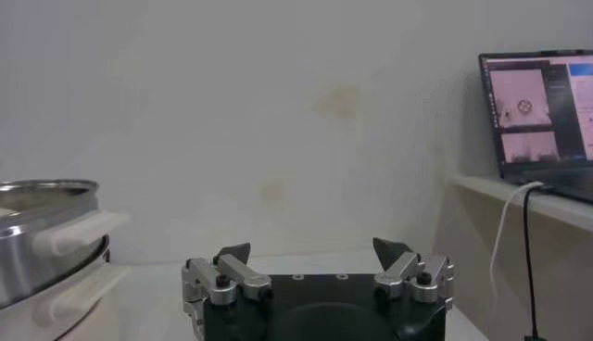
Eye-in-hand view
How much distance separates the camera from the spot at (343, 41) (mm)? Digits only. 621
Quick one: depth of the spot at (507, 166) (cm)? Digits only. 58.8
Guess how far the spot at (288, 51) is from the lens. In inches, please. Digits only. 24.1
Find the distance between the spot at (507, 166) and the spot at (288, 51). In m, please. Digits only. 0.485
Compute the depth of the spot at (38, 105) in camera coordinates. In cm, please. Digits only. 58.8
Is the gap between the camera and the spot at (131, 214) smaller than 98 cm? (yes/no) yes
